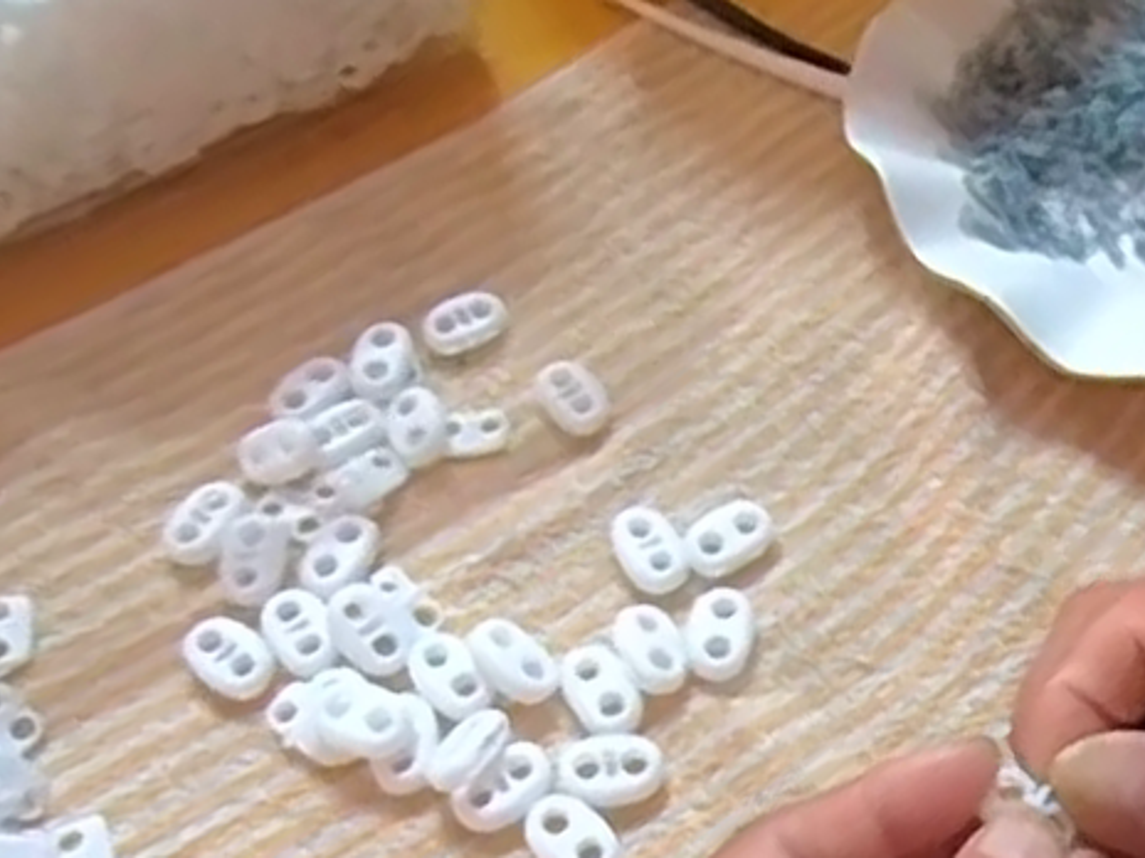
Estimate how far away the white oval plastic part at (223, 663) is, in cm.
34.7
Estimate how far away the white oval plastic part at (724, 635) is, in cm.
34.8
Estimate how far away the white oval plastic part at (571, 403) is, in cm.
38.4
